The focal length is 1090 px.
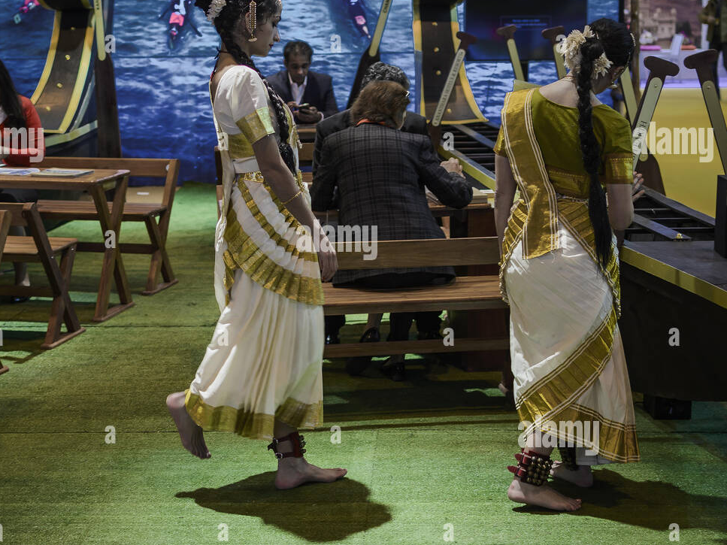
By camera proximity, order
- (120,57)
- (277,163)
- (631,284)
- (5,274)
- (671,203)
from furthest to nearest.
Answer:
(120,57) → (5,274) → (671,203) → (631,284) → (277,163)

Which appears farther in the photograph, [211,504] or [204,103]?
[204,103]

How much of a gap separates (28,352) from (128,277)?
64.2 inches

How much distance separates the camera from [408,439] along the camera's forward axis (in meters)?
3.92

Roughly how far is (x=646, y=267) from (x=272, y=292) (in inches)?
48.9

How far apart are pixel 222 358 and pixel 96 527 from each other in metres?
0.61

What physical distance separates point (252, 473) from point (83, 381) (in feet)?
4.39

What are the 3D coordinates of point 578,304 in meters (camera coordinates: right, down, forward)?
(0.62, 0.09, 3.14)

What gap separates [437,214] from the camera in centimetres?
503

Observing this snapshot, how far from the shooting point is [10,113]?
6099mm

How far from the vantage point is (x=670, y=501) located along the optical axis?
10.9 ft

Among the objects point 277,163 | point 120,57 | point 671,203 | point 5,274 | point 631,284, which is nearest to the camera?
point 277,163

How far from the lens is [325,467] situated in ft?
12.0

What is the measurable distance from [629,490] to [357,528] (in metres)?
0.89

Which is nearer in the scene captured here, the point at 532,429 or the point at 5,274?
the point at 532,429

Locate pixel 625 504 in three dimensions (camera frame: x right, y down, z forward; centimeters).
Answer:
(79, 70, 330)

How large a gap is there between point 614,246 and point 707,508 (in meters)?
0.84

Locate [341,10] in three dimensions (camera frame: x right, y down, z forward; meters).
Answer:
(-0.21, -2.57, 10.64)

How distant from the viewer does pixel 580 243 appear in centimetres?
314

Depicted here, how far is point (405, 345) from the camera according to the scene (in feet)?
14.0

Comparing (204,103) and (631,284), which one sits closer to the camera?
(631,284)

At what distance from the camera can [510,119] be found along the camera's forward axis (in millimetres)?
3161

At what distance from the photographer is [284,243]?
10.4ft
